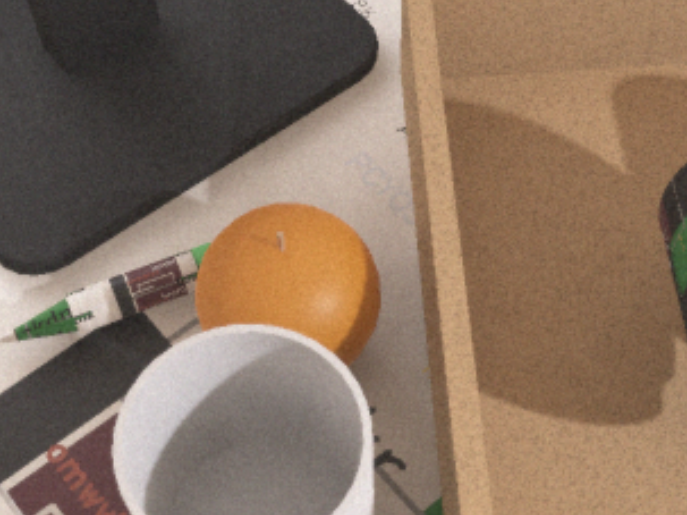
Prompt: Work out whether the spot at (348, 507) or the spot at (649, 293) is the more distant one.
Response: the spot at (649, 293)

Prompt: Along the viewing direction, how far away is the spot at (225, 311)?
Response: approximately 46 cm

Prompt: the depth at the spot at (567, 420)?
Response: approximately 49 cm

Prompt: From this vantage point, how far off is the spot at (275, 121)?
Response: approximately 58 cm

